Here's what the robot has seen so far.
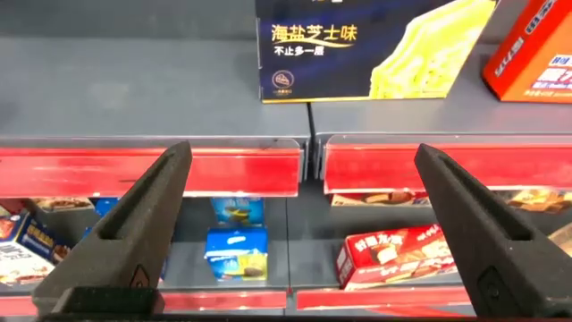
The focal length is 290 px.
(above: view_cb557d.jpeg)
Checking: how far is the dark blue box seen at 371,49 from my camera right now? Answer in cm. 21.1 cm from the camera.
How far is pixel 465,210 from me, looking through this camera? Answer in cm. About 9.0 cm from the camera.
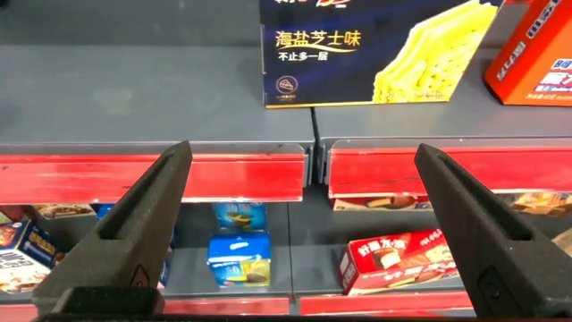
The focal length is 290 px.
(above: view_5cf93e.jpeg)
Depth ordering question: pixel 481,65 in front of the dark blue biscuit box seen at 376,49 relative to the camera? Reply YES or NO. NO
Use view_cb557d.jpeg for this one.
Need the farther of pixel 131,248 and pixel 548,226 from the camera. The more distant is pixel 548,226.
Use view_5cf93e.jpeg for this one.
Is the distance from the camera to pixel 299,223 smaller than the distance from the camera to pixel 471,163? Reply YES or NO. NO
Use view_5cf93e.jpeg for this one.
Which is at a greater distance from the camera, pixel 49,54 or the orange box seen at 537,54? Pixel 49,54 is deeper.
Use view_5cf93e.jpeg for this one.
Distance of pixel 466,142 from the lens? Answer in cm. Roughly 21.9 cm.
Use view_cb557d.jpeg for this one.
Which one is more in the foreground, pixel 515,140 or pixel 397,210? That would be pixel 515,140.
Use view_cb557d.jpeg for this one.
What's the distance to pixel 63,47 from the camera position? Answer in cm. Approximately 28.7 cm.
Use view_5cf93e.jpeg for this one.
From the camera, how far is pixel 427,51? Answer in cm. Roughly 21.2 cm from the viewpoint.
